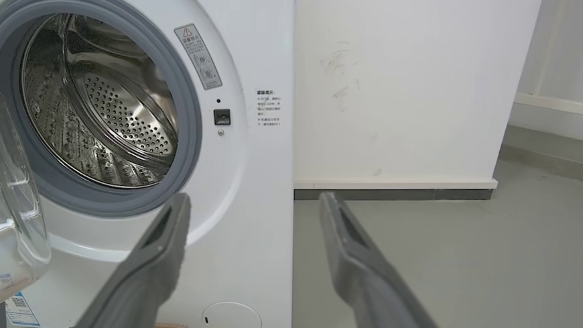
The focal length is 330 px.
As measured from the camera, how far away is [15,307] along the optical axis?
1.961 feet

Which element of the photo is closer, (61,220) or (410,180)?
(61,220)

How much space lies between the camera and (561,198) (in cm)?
121.2

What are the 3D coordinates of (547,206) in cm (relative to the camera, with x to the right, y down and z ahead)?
(82.6, 14.2, 116.3)

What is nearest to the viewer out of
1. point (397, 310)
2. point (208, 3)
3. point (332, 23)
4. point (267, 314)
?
point (397, 310)

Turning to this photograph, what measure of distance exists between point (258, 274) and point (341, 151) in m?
0.636

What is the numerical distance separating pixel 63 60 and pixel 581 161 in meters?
1.829

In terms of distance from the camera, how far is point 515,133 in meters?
1.599

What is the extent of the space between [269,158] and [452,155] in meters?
0.851

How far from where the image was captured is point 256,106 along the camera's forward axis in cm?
43.3

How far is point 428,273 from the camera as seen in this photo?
34.47 inches

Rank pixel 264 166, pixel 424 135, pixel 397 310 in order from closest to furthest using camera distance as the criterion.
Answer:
1. pixel 397 310
2. pixel 264 166
3. pixel 424 135

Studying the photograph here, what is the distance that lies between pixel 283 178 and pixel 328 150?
644mm

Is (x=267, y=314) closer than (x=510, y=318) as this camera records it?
Yes

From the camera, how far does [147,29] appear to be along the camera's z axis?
407 mm

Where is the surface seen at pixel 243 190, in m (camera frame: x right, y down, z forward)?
(-0.072, 0.039, 0.485)

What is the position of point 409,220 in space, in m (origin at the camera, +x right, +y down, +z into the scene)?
(0.365, 0.178, 1.086)

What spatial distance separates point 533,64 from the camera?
1473 millimetres

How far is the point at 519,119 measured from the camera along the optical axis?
157.6 cm

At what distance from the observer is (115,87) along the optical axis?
80.8 cm

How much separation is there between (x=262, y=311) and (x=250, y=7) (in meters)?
0.498

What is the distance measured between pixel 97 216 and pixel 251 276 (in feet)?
0.932

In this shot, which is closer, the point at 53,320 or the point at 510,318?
the point at 53,320
